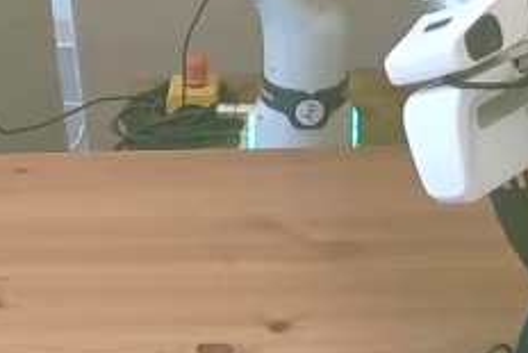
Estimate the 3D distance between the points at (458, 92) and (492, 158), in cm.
5.2
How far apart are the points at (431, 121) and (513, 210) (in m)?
0.09
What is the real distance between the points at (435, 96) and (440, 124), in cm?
1.8
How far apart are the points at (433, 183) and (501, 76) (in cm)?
7.9
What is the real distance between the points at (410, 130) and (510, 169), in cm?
6.9
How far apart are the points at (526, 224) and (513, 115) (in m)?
0.07
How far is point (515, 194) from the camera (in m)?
0.59
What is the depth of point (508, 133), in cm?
57.7
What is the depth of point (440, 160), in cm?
56.2
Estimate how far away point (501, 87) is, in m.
0.58
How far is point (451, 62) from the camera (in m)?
0.54
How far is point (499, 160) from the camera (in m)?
0.57
